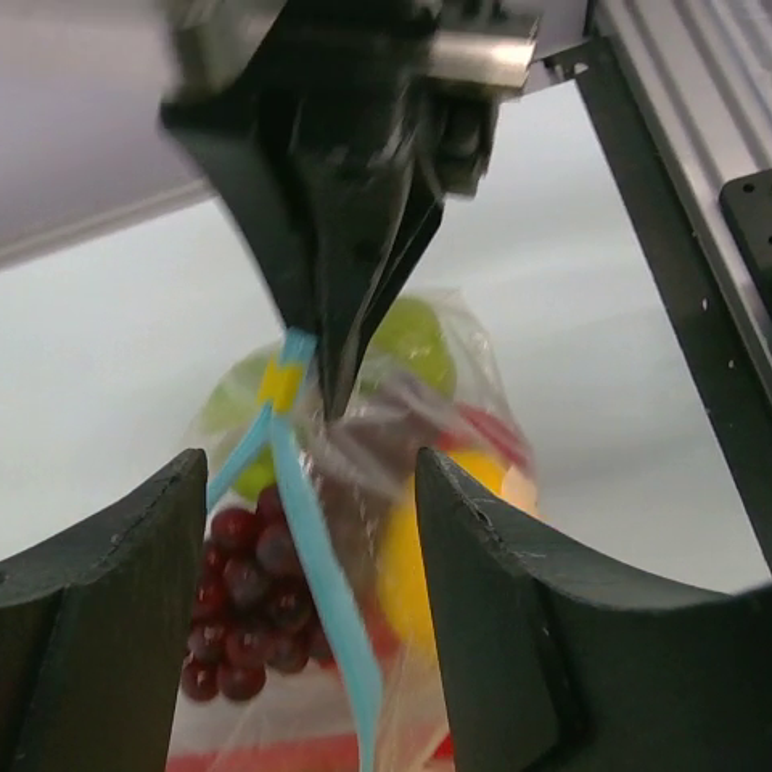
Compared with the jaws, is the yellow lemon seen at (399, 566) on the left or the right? right
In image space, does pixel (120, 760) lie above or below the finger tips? below
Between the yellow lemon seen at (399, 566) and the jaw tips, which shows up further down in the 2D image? the yellow lemon seen at (399, 566)
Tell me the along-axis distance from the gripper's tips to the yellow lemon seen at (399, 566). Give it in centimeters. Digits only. 2.0
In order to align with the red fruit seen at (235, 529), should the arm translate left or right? left
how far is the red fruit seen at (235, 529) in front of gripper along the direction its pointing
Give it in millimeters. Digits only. 44
